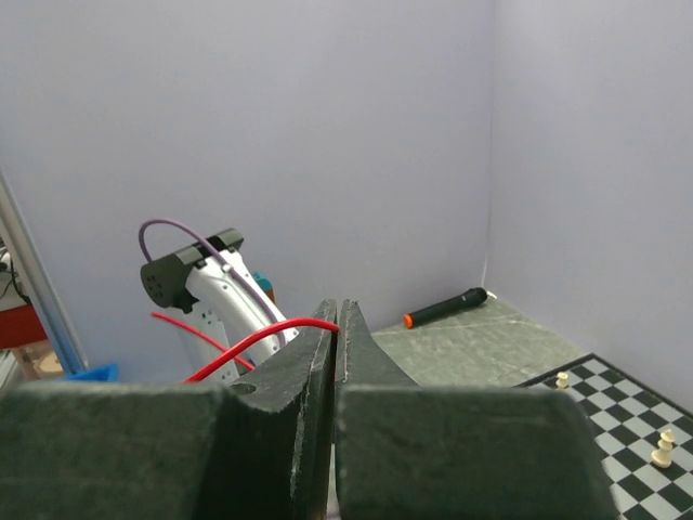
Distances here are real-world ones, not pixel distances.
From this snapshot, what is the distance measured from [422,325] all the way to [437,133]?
472 mm

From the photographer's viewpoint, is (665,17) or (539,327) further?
(539,327)

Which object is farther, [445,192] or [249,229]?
[445,192]

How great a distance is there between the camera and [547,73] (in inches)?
34.28

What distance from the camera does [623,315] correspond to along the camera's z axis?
828 mm

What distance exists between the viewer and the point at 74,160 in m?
0.73

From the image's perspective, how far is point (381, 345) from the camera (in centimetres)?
102.4

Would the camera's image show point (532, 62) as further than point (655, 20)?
Yes

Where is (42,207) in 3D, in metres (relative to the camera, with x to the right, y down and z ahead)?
(-0.540, -0.087, 0.730)

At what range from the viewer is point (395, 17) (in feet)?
2.86

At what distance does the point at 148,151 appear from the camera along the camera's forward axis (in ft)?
2.52

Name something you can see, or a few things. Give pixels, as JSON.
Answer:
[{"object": "red cable", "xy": [293, 323]}]

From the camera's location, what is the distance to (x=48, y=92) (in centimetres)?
68.2

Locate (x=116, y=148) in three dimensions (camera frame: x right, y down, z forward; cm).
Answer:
(-42.1, -19.2, 74.7)

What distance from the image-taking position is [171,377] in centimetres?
93.5

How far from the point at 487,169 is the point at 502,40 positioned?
11.81 inches

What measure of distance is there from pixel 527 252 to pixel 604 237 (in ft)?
0.73

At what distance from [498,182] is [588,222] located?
279mm
